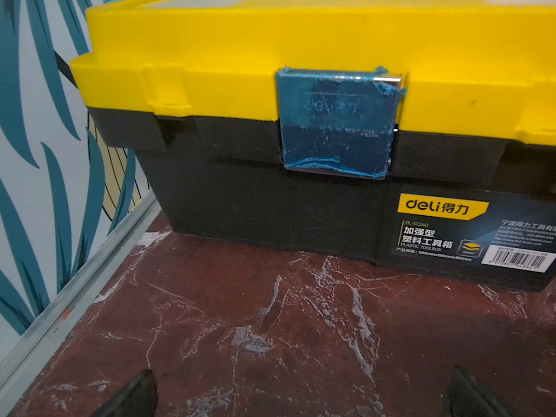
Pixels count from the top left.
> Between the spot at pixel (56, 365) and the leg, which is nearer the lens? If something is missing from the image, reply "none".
none
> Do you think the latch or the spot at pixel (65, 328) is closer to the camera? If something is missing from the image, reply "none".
latch
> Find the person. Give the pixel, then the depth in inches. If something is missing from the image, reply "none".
none
